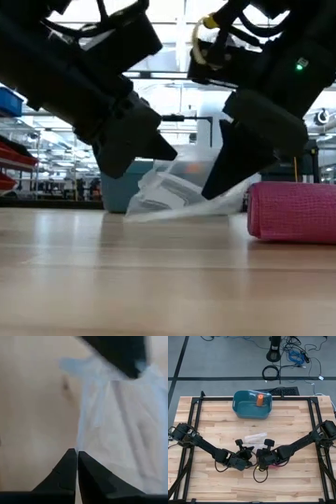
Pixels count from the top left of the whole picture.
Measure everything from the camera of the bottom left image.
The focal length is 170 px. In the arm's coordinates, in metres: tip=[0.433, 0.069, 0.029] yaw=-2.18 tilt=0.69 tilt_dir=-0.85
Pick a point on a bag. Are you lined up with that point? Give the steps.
Bag: pixel (78, 440)
Spot straight below the gripper: (66, 461)
Offset right in the picture ≈ 0.011 m
Offset up in the picture ≈ 0.019 m
Picture right, in the arm's axes = (cos(yaw), sin(yaw)) = (cos(-2.18), sin(-2.18)) = (-0.572, -0.820)
Picture up, in the arm's axes = (-sin(yaw), cos(yaw)) = (0.820, -0.572)
Move = offset right × picture right + offset up × picture up = 0.011 × (-0.572, -0.820) + 0.019 × (0.820, -0.572) = (0.009, -0.020) m
Goal = tip + move = (0.433, 0.069) + (0.009, -0.020) = (0.442, 0.049) m
Distance to move = √(0.009² + (-0.020)²) = 0.022 m
Lined up (within 0.02 m)? 0.022 ≥ 0.02, so no
